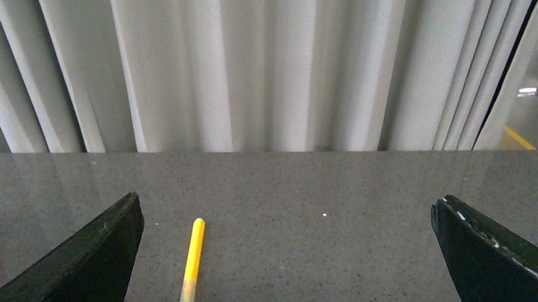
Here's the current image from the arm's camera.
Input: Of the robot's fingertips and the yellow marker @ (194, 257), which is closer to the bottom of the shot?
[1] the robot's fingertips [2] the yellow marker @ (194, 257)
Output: 2
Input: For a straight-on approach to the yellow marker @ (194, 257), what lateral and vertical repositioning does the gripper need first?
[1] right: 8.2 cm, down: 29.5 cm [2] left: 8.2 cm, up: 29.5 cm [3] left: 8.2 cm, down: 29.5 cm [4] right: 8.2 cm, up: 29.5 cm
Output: 3
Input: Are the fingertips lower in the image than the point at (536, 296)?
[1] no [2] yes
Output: 1
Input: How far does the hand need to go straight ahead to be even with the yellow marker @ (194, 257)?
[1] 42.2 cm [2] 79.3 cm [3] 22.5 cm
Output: 3
